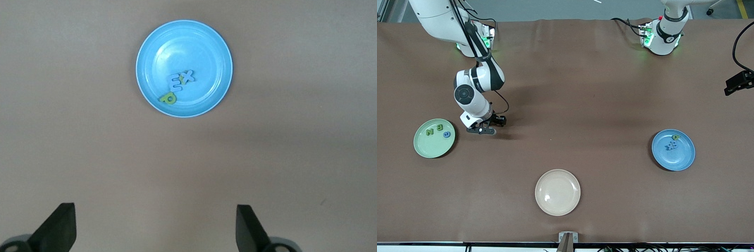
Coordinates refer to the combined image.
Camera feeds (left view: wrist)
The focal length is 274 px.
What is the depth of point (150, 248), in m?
0.685
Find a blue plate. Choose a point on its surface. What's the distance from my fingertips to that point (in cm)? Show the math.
Where the fingertips would meet: at (155, 220), depth ≈ 16.4 cm
Blue plate: at (177, 50), depth ≈ 57.6 cm
Forward = object depth - fingertip depth = 57.6 - 16.4 = 41.2 cm
Right of the fingertips ≈ 2.1 cm
Down from the fingertips ≈ -20.2 cm
Distance = √(forward² + right² + down²) = √(41.2² + 2.1² + (-20.2)²) = 45.9 cm
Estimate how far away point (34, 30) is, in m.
0.578
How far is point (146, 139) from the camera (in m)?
0.625
